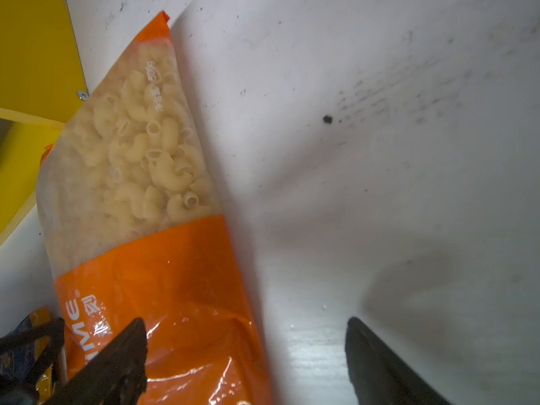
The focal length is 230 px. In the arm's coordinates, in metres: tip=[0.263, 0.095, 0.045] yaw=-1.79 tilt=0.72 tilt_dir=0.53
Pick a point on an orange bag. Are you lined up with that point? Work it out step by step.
Orange bag: pixel (138, 246)
Spot straight below the gripper: (278, 303)
Error right in the picture: about -0.065 m
Error up in the picture: about 0.026 m
Picture right, in the arm's axes = (cos(yaw), sin(yaw)) = (cos(-1.79), sin(-1.79)) = (-0.217, -0.976)
Picture up, in the arm's axes = (-sin(yaw), cos(yaw)) = (0.976, -0.217)
Move = error right * picture right + error up * picture up = -0.065 * (-0.217, -0.976) + 0.026 * (0.976, -0.217) = (0.039, 0.058) m
Goal = tip + move = (0.263, 0.095) + (0.039, 0.058) = (0.302, 0.153) m
Length of the move = sqrt(0.039^2 + 0.058^2) = 0.070 m
Lined up (within 0.02 m)? 0.070 >= 0.02, so no
